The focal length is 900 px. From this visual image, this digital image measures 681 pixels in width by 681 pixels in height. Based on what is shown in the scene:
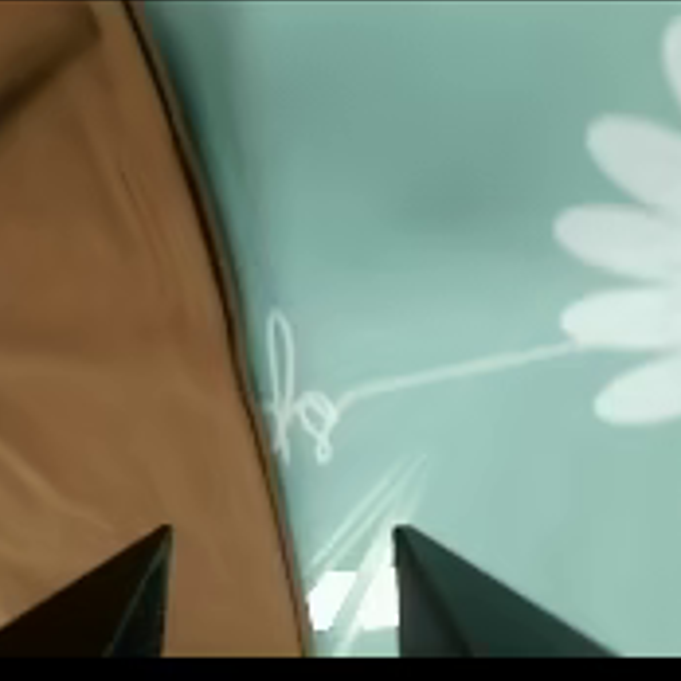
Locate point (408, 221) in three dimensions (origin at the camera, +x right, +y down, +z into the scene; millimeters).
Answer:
(16, -29, 220)

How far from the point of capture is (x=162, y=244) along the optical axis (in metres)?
0.253

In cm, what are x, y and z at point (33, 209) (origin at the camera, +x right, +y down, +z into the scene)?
(-9.3, -4.0, 26.8)

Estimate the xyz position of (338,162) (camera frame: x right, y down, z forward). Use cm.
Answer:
(-0.1, -4.3, 22.2)

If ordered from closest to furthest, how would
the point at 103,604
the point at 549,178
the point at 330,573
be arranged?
the point at 103,604 < the point at 549,178 < the point at 330,573

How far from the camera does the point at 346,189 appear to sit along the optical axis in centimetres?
22.4

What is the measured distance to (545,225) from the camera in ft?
0.675

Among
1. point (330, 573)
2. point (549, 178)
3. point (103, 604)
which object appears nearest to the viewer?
point (103, 604)

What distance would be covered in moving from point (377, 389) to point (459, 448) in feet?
0.087

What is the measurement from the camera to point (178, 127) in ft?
0.776

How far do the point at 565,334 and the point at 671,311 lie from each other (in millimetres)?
24

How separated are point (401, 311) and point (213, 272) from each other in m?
0.056

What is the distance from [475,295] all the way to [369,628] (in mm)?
119

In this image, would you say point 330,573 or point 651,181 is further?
point 330,573

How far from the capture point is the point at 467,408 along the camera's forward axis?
233 millimetres

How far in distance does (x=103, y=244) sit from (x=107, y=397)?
53 mm

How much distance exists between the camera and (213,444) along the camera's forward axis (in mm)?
275

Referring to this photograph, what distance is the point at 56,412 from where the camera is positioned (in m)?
0.300

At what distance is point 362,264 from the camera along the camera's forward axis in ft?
0.753

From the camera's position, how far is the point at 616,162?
0.637 feet

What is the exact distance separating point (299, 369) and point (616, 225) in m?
0.093

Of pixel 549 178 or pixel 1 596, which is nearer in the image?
pixel 549 178
